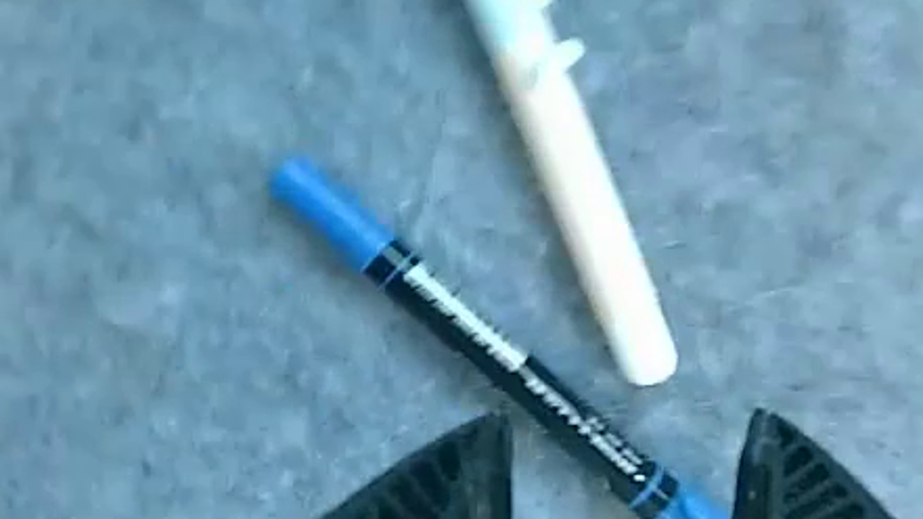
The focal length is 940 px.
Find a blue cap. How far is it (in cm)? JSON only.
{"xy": [302, 189], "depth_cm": 17.7}
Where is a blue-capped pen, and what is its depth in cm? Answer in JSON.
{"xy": [683, 517], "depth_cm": 18.9}
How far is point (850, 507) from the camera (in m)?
0.107
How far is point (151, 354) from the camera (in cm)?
18.5
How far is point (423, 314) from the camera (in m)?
0.182
